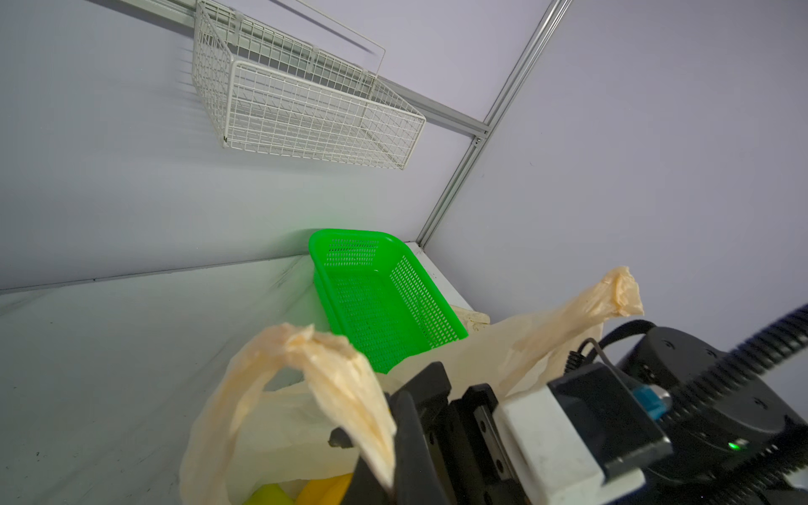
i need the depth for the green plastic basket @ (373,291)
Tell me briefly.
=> The depth is 695mm.
